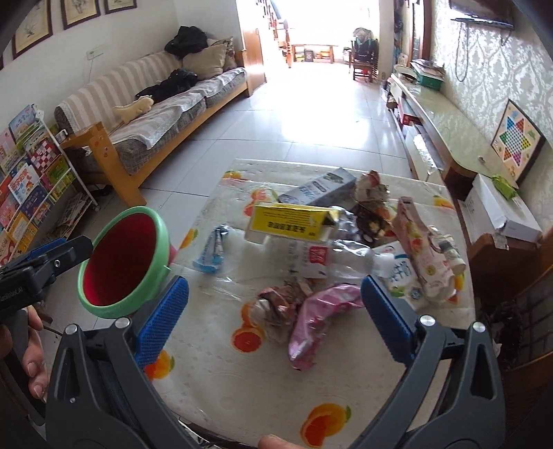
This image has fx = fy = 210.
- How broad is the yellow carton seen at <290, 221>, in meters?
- About 0.046m.
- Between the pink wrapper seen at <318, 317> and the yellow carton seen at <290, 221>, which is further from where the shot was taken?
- The yellow carton.
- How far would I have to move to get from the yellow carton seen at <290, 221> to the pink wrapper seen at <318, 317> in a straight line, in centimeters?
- About 12.9cm.
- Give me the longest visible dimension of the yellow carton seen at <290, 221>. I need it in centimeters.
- About 11.9cm.
